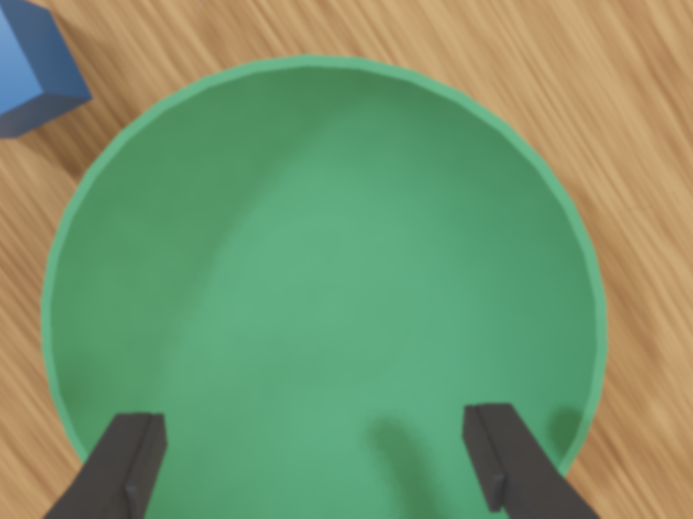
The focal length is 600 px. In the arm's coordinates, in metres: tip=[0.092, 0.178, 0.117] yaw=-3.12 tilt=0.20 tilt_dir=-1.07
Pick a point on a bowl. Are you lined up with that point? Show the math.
Bowl: pixel (322, 293)
Spot straight below the gripper: (333, 318)
Error right in the image ≈ -0.004 m
Error up in the image ≈ 0.009 m
Image right, in the arm's axes = (cos(yaw), sin(yaw)) = (cos(-3.12), sin(-3.12)) = (-1.000, -0.022)
Image up, in the arm's axes = (-sin(yaw), cos(yaw)) = (0.022, -1.000)
Move = error right × image right + error up × image up = -0.004 × (-1.000, -0.022) + 0.009 × (0.022, -1.000) = (0.004, -0.009) m
Target = tip + move = (0.092, 0.178) + (0.004, -0.009) = (0.096, 0.169) m
Length of the move = √(0.004² + (-0.009)²) = 0.010 m
Lined up (within 0.02 m)? 0.010 < 0.02, so yes
